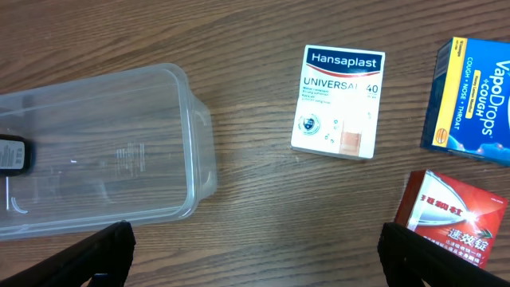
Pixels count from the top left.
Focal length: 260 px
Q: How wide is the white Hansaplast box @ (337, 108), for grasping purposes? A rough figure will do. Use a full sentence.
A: The estimated width of the white Hansaplast box @ (337, 108) is 8cm.
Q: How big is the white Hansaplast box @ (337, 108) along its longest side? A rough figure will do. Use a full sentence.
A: Physically, the white Hansaplast box @ (337, 108) is about 11cm in length.
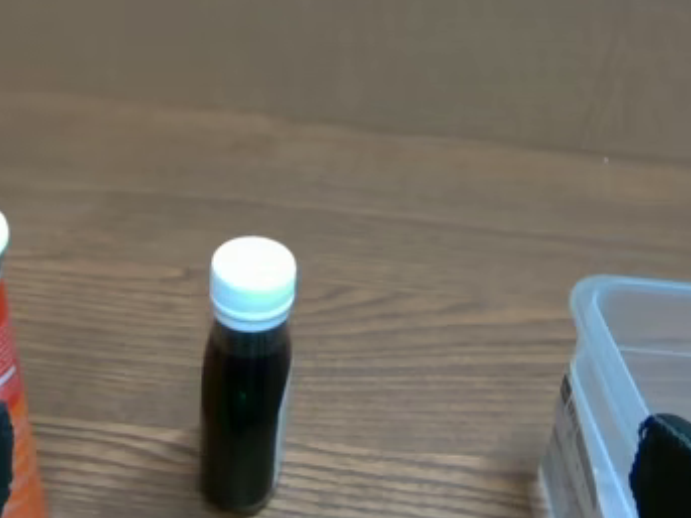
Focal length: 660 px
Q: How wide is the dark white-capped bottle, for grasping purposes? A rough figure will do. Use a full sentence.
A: The estimated width of the dark white-capped bottle is 3cm.
